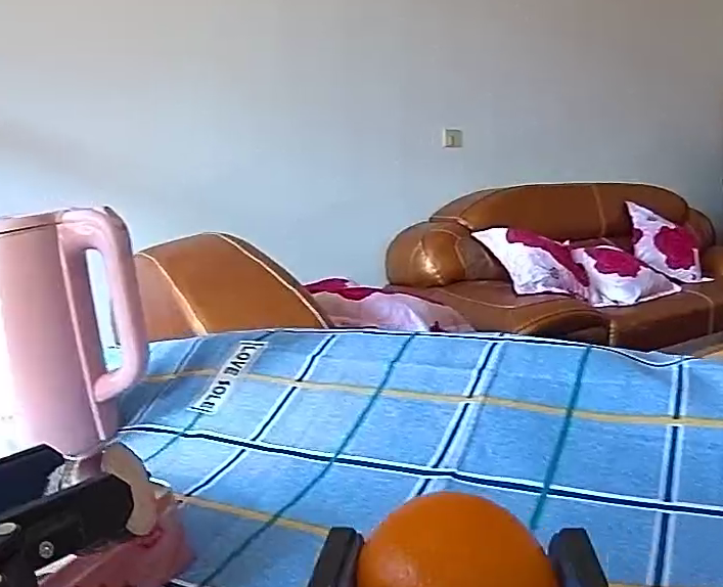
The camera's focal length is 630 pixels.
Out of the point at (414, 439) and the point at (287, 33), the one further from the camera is the point at (287, 33).
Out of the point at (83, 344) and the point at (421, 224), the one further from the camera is the point at (421, 224).
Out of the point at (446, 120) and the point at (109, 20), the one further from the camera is the point at (446, 120).
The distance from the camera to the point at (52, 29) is 2.11 meters.
